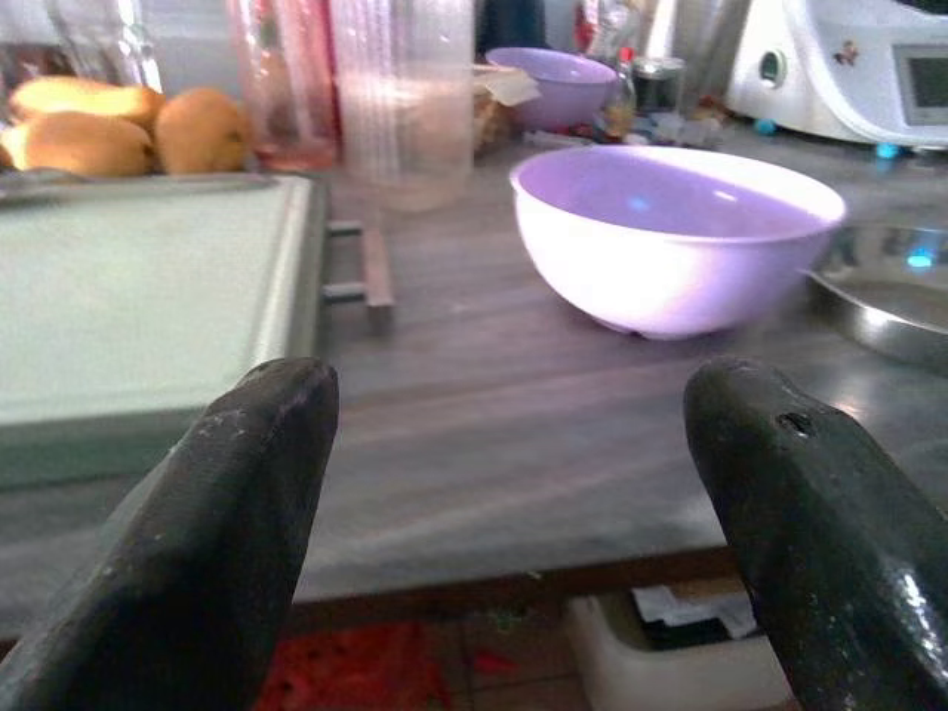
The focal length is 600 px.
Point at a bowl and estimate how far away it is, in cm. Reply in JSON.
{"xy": [673, 243], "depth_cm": 21.2}
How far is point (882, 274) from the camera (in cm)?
31.5
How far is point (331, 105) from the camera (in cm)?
50.0
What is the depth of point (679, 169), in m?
0.33
